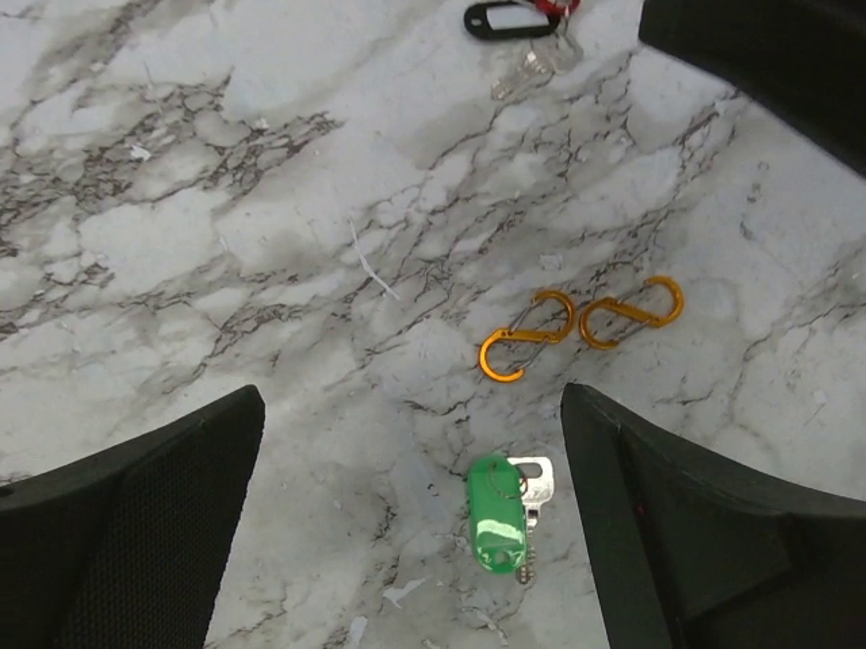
How far is the green-tagged key from the fingertips along the camera's axes (x forward, y right, z down)? Express x, y, z in inches as the signed offset from the fingertips to it.
(2.8, 1.3, 2.3)
How far and in which direction is the black tag from the gripper's fingertips? Give it as x, y, z in inches using camera axes x forward, y right, z down.
(4.3, 1.3, -6.8)
